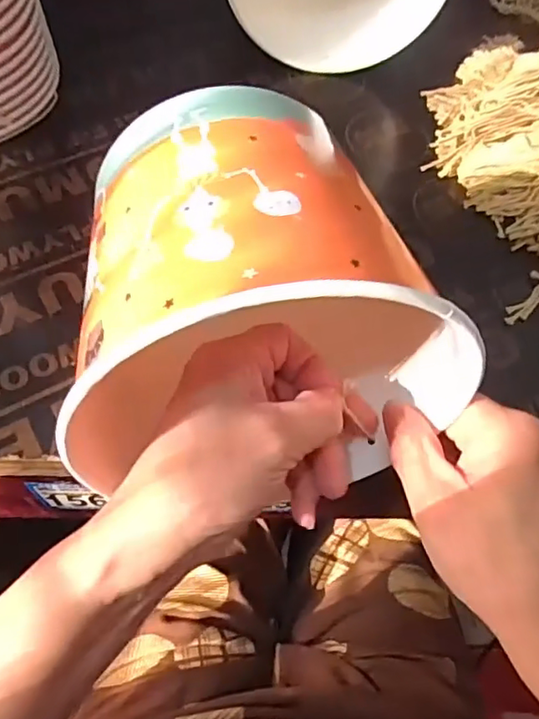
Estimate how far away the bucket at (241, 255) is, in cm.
25.7
